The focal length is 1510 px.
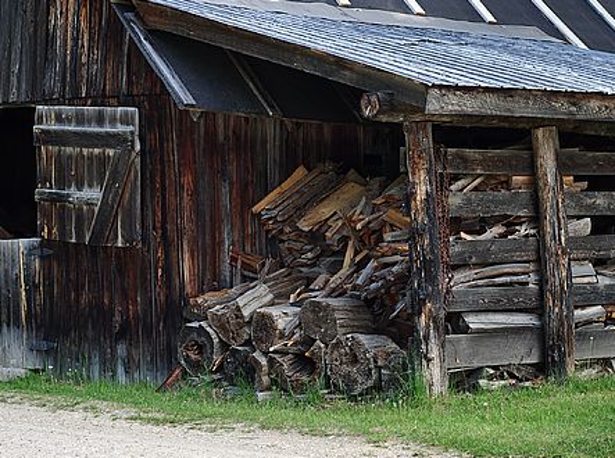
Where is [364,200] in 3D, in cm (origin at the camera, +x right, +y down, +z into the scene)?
(53, -26, 1400)

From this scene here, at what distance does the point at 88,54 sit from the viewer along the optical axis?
15.1 metres

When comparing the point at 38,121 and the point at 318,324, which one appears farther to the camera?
the point at 38,121

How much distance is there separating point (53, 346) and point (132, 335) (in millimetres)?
1148

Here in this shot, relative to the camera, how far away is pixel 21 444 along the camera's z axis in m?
10.6

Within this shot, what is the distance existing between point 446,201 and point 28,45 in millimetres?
5250

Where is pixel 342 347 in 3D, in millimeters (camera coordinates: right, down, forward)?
(297, 1014, 12897)

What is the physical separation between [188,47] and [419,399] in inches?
166

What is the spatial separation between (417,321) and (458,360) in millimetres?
652

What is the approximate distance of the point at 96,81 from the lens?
1503cm

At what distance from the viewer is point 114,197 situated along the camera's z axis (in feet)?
48.1

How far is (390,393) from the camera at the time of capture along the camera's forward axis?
12652 mm

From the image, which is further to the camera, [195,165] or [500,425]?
[195,165]

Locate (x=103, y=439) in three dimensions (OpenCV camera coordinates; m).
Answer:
(-1.49, 1.53, 11.02)

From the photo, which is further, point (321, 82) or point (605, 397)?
point (321, 82)

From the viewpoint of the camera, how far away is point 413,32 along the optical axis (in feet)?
49.6

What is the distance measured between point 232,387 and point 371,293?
1.56 metres

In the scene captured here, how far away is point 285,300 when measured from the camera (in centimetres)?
1381

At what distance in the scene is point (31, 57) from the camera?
15775mm

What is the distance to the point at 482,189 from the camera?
13.6 meters

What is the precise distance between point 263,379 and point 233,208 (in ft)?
7.04
